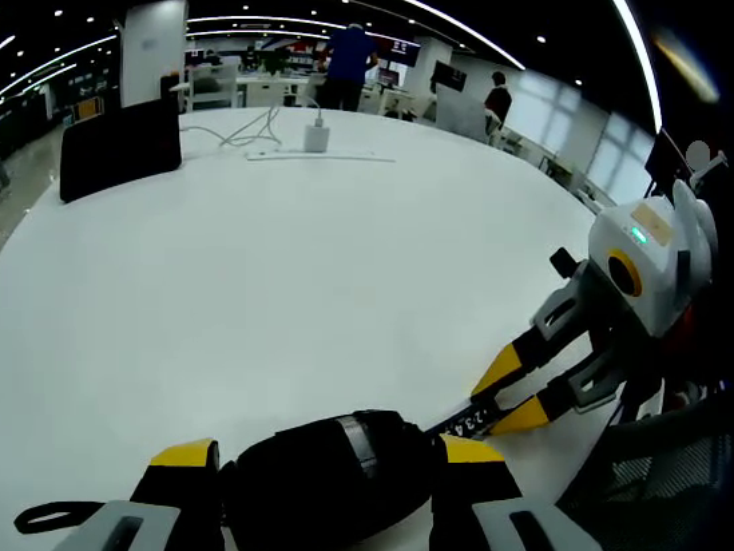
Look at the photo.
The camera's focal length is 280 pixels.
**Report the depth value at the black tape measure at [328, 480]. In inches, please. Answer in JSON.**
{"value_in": 2.5}

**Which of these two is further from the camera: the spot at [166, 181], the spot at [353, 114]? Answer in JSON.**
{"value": "spot at [353, 114]"}

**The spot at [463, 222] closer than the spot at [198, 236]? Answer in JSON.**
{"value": false}

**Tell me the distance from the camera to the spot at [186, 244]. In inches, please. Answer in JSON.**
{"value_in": 9.5}

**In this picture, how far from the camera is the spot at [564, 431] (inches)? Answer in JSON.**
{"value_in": 7.1}

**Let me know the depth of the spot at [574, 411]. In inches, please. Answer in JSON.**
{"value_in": 7.8}

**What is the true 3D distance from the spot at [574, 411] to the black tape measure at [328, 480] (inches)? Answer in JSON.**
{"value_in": 10.4}

